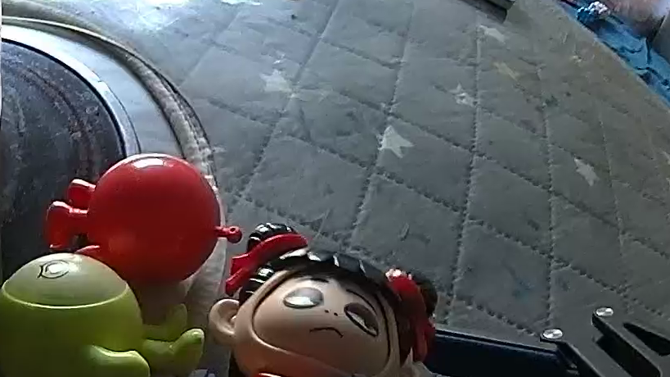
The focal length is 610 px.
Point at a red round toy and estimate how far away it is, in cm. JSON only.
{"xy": [156, 213], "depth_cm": 20.2}
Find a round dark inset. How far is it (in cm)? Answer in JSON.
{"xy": [58, 131], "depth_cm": 26.9}
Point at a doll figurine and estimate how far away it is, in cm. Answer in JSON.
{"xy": [320, 328], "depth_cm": 16.2}
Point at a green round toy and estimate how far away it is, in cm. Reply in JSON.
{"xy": [70, 328], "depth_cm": 16.1}
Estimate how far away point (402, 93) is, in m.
0.35
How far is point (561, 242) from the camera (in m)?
0.30
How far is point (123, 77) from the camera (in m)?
0.31
